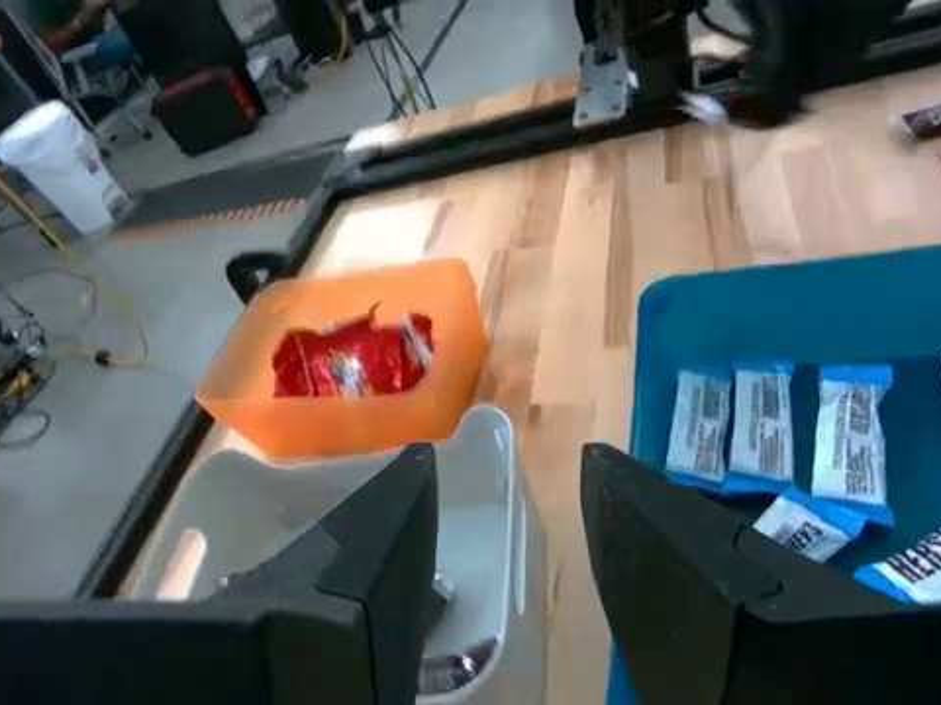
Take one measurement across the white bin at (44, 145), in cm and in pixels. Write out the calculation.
Physical span ≈ 40.7 cm
Edge pixels: (42, 192), (93, 141)
Span in pixels = √((93 - 42)² + (192 - 141)²) = 72 px
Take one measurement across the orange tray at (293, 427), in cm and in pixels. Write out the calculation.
Physical span ≈ 20.5 cm
Edge pixels: (200, 383), (486, 345)
Span in pixels = √((486 - 200)² + (383 - 345)²) = 289 px
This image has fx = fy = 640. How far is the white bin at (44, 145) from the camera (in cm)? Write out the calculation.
Depth = focal length · physical span / span in pixels = 640 · 40.7 / 72 = 361.8 cm
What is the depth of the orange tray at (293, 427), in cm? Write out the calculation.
Depth = focal length · physical span / span in pixels = 640 · 20.5 / 289 = 45.4 cm
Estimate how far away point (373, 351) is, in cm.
42.4
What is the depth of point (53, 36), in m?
4.27
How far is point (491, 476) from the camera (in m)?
0.35
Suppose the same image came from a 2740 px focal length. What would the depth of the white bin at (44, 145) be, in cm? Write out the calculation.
Depth = focal length · physical span / span in pixels = 2740 · 40.7 / 72 = 1548.9 cm
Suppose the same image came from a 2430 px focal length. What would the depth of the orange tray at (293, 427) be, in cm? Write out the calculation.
Depth = focal length · physical span / span in pixels = 2430 · 20.5 / 289 = 172.4 cm
